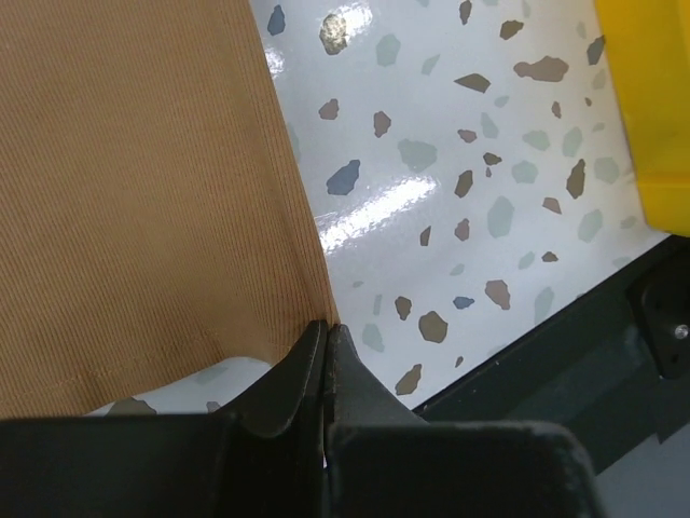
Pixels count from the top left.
The range from the camera to the spot at (381, 140) is 19.2 centimeters.
The depth at the spot at (574, 383) is 24.5 centimeters.
Taking depth into account, the spot at (12, 290) and the spot at (653, 244) are 32.0 centimeters apart.
Between the spot at (12, 290) and the spot at (653, 244), the greater distance from the camera belongs to the spot at (653, 244).
The range from the camera to the spot at (169, 162) is 16.2 centimeters.
